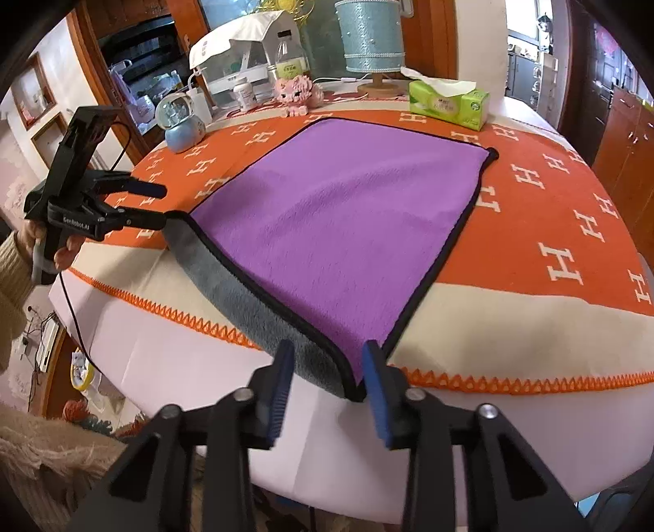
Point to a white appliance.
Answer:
[241, 61]

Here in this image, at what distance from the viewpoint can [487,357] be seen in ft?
0.465

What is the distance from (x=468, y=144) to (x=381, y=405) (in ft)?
1.133

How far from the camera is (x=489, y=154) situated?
250mm

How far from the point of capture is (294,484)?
121 mm

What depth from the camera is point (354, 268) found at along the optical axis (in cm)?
19.6

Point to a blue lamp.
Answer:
[374,45]

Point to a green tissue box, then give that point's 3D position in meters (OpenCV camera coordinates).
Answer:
(448, 104), at (0.198, -0.290, 0.299)

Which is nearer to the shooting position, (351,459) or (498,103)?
(351,459)

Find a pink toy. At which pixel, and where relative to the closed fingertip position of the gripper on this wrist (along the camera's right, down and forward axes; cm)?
[296, 92], offset (-6.2, -41.1, 26.2)

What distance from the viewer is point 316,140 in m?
0.328

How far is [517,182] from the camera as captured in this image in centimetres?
22.9

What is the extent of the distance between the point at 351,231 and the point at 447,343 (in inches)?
4.84

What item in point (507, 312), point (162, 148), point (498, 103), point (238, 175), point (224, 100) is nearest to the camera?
point (507, 312)

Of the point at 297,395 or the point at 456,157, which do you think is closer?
the point at 297,395

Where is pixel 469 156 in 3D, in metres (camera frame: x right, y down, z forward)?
(0.180, -0.158, 0.252)

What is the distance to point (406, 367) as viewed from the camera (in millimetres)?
152

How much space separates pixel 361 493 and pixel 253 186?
32.8cm

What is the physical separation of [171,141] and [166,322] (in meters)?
0.484

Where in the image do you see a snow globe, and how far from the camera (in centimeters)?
(182, 123), 41.7 centimeters

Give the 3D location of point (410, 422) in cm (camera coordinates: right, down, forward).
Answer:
(2.6, 4.5, 6.7)

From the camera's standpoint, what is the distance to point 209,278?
0.670 feet
